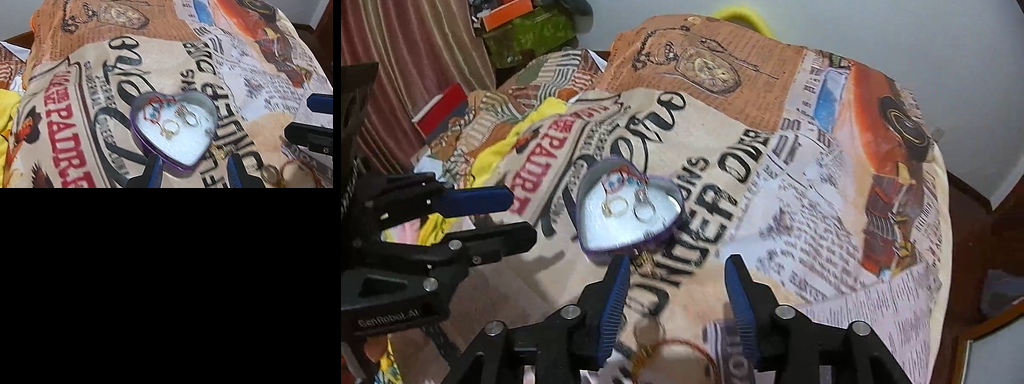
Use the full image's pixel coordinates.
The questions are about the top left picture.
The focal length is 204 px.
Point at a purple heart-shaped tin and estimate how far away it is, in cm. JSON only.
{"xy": [142, 138], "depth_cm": 20.5}
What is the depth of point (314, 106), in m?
0.172
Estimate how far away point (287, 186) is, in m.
0.193
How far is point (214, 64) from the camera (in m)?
0.342
